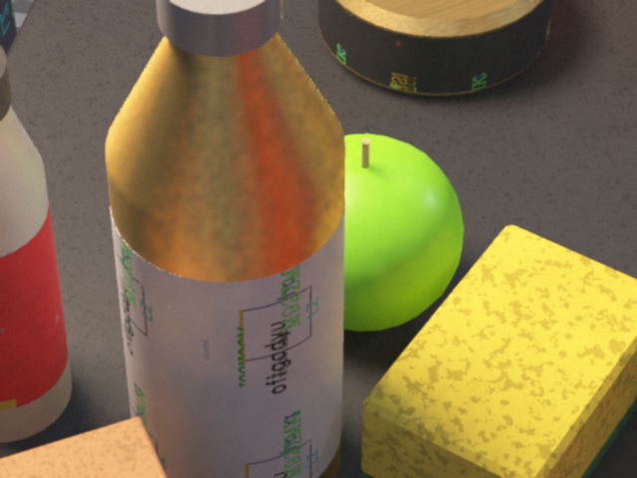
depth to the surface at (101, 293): 25.9 inches
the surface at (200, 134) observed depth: 19.3 inches
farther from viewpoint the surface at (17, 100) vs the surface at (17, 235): The surface at (17, 100)
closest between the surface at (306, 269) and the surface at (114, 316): The surface at (306, 269)
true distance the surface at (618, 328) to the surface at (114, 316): 6.4 inches
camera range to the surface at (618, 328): 23.5 inches
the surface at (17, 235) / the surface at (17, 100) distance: 6.8 inches
